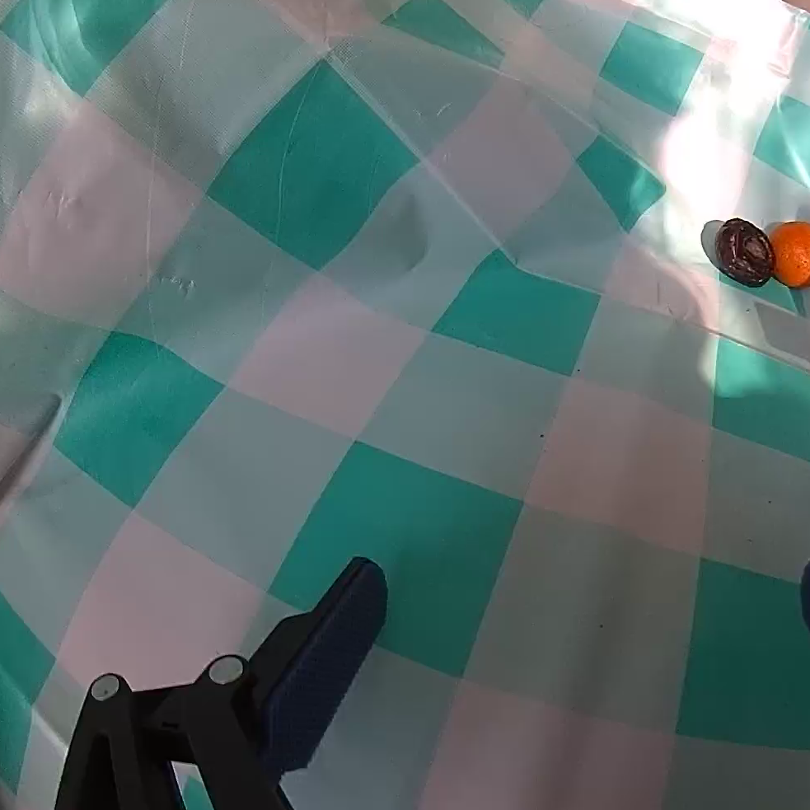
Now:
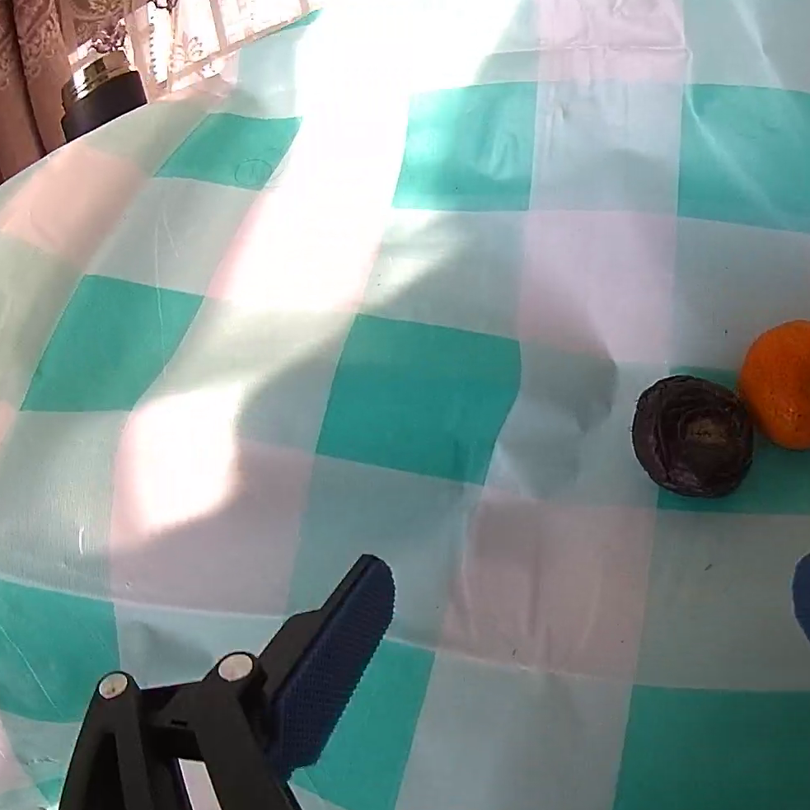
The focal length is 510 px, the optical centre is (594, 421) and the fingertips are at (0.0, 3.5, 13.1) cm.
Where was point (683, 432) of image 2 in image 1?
[745, 244]
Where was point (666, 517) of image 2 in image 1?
[723, 284]
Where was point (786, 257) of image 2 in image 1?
[801, 198]
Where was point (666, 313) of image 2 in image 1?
[733, 194]
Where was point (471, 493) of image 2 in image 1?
[621, 235]
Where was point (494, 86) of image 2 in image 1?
[678, 43]
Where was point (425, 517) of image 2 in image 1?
[595, 234]
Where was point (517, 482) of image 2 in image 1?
[645, 238]
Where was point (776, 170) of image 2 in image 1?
out of view
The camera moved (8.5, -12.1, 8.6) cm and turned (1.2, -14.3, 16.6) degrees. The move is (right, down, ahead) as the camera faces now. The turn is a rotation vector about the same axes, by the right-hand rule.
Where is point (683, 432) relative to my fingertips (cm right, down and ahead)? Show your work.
In image 1: (745, 244)
Lens distortion: too large to triangulate
Depth ≈ 14.7 cm
Right of the camera = (x - centre x) · depth / focal length = (683 - 594) · 14.7 / 510 = 2.6 cm
Down from the camera = (y - centre y) · depth / focal length = (432 - 421) · 14.7 / 510 = 0.3 cm
Offset = (right, down, depth) - fingertips = (2.6, 0.3, 14.7) - (0.0, 3.5, 13.1) = (2.6, -3.2, 1.6) cm
If I closed now, would that point be between the fingertips? no
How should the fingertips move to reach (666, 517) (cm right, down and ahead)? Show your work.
In image 1: (723, 284)
Lens distortion: small
With the camera's turn undone = (723, 284) rotated by (-1.2, 14.3, -16.6) degrees = (818, 230)
Disparity in y = 230 - 517 = -287 px
Pixels from centre = 230 - 421 = -191 px
Depth = (focal length · move down - pixels from centre · move ahead) / disparity = (510 · (-12.1) - (-191) · 8.6) / (-287) = (-6171 - (-1642.6)) / (-287) = -4528.4 / (-287) = 15.8 cm
Right of the camera = (x - centre x) · depth / focal length = (666 - 594) · 15.8 / 510 = 2.2 cm
Down from the camera = (y - centre y) · depth / focal length = (517 - 421) · 15.8 / 510 = 3.0 cm
Offset = (right, down, depth) - fingertips = (2.2, 3.0, 15.8) - (0.0, 3.5, 13.1) = (2.2, -0.5, 2.7) cm
If I closed now, would that point be between the fingertips? no
